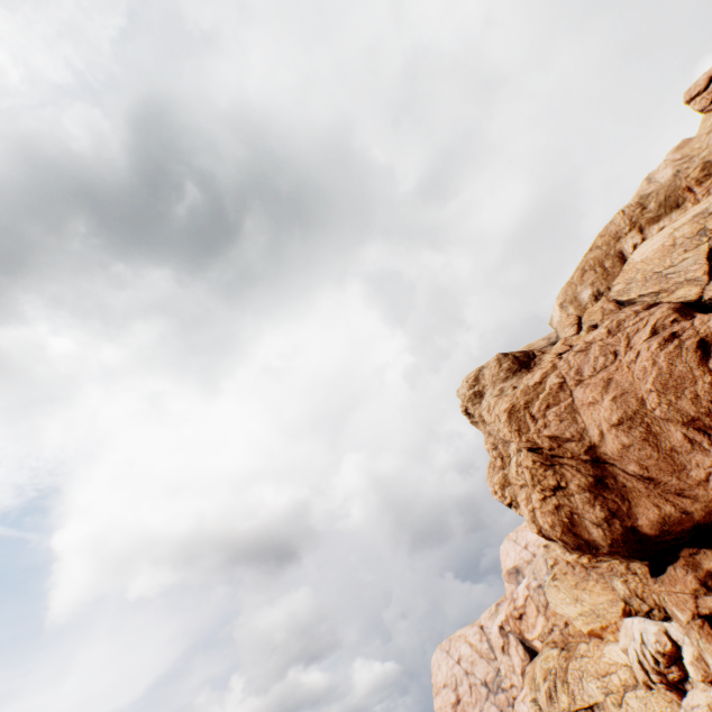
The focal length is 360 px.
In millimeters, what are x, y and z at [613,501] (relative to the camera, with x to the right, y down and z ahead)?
(16053, 8872, 21546)

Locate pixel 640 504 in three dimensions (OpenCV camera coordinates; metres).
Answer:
(16.97, 8.71, 20.64)

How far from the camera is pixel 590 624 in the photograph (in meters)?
62.0

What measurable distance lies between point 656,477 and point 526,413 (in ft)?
25.4

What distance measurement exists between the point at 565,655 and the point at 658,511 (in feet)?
228

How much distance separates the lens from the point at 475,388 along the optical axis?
39841 millimetres

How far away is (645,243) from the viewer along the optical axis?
28.3 meters

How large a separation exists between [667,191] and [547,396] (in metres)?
20.6

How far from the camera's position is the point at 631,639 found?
171ft

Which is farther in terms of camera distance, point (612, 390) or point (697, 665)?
point (697, 665)

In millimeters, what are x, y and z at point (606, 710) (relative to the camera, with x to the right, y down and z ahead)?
(39829, 54938, 54737)

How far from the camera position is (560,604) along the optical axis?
223 ft

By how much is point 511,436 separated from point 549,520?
6.02 meters

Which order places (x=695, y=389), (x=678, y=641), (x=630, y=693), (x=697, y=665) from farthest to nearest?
(x=630, y=693) → (x=678, y=641) → (x=697, y=665) → (x=695, y=389)

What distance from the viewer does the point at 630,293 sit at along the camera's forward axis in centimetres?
2455

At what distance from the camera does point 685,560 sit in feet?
66.5

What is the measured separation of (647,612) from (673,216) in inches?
2394

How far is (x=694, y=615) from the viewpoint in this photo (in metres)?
42.5

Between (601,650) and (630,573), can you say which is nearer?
(630,573)

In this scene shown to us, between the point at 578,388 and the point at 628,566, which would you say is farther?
the point at 628,566

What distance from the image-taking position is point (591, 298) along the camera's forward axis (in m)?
32.1

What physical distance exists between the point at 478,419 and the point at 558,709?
62.4 meters

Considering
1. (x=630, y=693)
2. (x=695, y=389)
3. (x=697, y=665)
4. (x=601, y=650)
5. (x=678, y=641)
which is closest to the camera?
(x=695, y=389)
